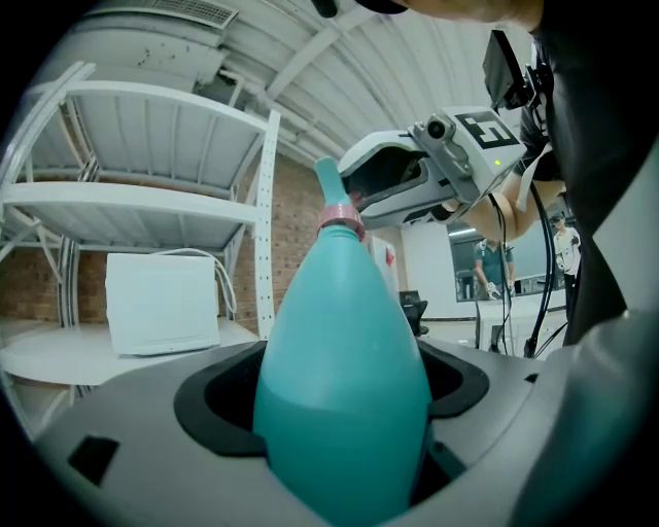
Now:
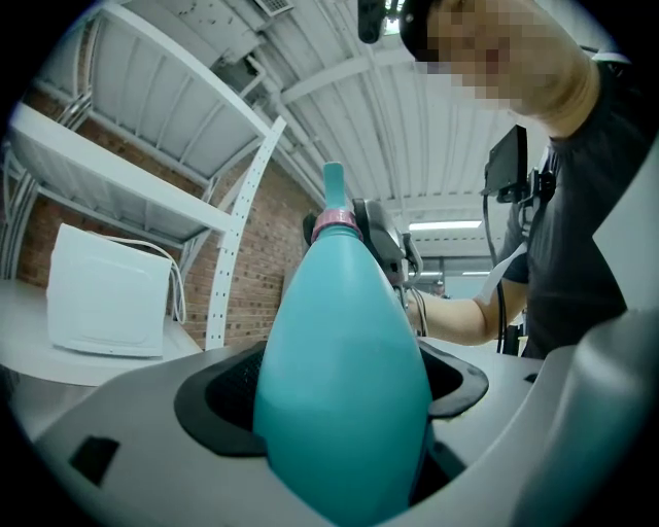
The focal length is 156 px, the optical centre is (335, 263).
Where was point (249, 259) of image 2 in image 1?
[287, 252]
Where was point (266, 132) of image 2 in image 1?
[264, 127]
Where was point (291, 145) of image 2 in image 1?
[294, 135]
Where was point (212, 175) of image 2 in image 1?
[231, 185]
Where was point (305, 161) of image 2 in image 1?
[311, 145]
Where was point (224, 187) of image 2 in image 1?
[245, 192]
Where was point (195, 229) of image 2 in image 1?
[229, 233]
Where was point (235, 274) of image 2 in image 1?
[275, 267]
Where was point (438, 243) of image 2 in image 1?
hidden
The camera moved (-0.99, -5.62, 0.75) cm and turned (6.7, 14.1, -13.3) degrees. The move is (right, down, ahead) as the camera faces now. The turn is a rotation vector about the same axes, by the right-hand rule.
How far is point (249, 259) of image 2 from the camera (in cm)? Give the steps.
In image 1: (287, 252)
Lens distortion: small
Without the rotation = (287, 252) rotated by (-6.7, -14.1, 13.3) degrees = (244, 253)
Disparity in y = 253 - 259 = -6 px, too small to triangulate
Estimated depth ≈ 119.2 cm
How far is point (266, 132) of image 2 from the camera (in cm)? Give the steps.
In image 1: (264, 127)
Lens distortion: too large to triangulate
Estimated depth ≈ 49.2 cm
